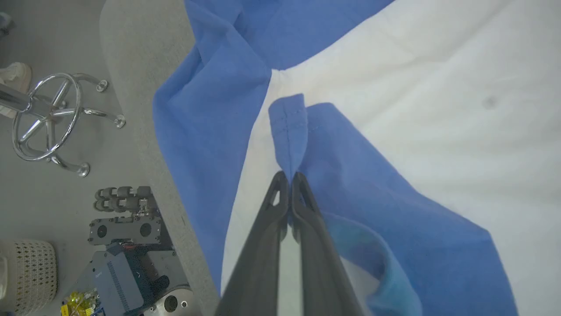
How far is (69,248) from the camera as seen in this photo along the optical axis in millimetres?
784

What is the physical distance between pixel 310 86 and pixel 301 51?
1.22 inches

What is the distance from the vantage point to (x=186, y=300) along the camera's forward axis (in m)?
0.42

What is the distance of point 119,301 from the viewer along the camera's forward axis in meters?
0.41

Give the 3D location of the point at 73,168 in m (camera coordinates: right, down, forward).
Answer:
(-0.857, 0.043, 0.859)

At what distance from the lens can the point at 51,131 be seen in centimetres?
78.7

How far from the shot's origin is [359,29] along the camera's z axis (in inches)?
6.82

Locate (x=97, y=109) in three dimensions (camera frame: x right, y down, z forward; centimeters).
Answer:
(-81.7, -21.6, 93.7)

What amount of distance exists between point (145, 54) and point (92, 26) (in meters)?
1.24

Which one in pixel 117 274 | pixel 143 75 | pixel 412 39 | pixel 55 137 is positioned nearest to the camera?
pixel 412 39

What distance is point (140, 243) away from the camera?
17.76 inches

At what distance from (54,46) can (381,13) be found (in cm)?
162.0

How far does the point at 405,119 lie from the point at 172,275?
519 mm

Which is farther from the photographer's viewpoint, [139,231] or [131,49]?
[139,231]

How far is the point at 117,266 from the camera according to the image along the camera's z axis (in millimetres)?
442

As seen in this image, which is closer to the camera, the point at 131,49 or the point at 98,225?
the point at 131,49

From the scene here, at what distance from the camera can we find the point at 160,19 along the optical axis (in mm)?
267

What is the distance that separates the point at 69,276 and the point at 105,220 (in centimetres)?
54.7

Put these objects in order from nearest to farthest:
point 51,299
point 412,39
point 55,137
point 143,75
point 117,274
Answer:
1. point 412,39
2. point 143,75
3. point 117,274
4. point 51,299
5. point 55,137

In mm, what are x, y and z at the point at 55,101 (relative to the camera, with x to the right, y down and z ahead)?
(-936, -234, 852)

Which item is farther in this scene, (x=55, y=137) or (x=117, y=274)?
(x=55, y=137)

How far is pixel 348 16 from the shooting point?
0.578ft

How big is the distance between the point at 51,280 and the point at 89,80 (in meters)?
0.83
